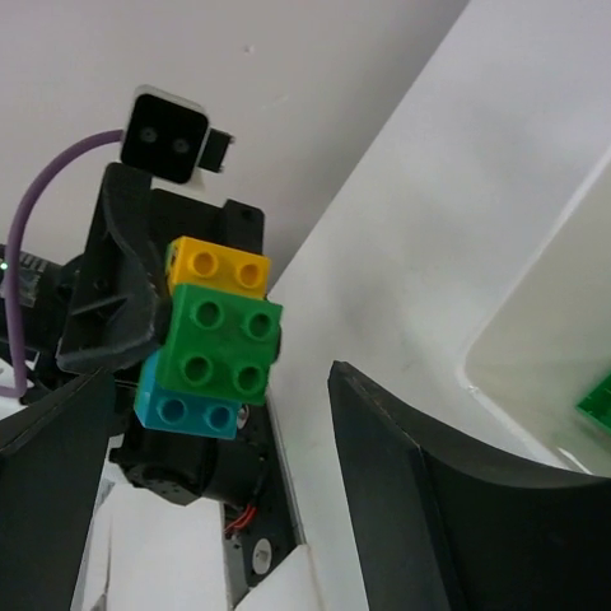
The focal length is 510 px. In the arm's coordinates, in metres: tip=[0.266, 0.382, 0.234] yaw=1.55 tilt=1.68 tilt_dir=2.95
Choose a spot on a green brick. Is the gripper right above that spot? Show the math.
Green brick: at (220, 349)
Where the gripper would land: (221, 374)
Gap right in the picture ≈ 0.001 m
Gap up in the picture ≈ 0.009 m
Picture right, in the arm's axes = (cos(yaw), sin(yaw)) = (cos(1.55), sin(1.55)) = (0.021, 1.000)
Picture up, in the arm's axes = (-sin(yaw), cos(yaw)) = (-1.000, 0.021)
Move = gap right × picture right + gap up × picture up = 0.001 × (0.021, 1.000) + 0.009 × (-1.000, 0.021) = (-0.009, 0.001) m
Goal = tip + move = (0.266, 0.382) + (-0.009, 0.001) = (0.257, 0.383) m
Distance to move = √((-0.009)² + 0.001²) = 0.009 m
Lined up (within 0.02 m)? 0.009 < 0.02, so yes
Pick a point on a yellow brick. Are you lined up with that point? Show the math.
Yellow brick: at (195, 261)
Where the gripper would land: (221, 374)
Gap right in the picture ≈ 0.009 m (measured parallel to the ground, though from here the point appears left of the landing spot)
Gap up in the picture ≈ 0.034 m
Picture right, in the arm's axes = (cos(yaw), sin(yaw)) = (cos(1.55), sin(1.55)) = (0.021, 1.000)
Picture up, in the arm's axes = (-sin(yaw), cos(yaw)) = (-1.000, 0.021)
Move = gap right × picture right + gap up × picture up = 0.009 × (0.021, 1.000) + 0.034 × (-1.000, 0.021) = (-0.034, 0.010) m
Goal = tip + move = (0.266, 0.382) + (-0.034, 0.010) = (0.232, 0.392) m
Distance to move = √((-0.034)² + 0.010²) = 0.035 m
Lined up (within 0.02 m)? 0.035 ≥ 0.02, so no
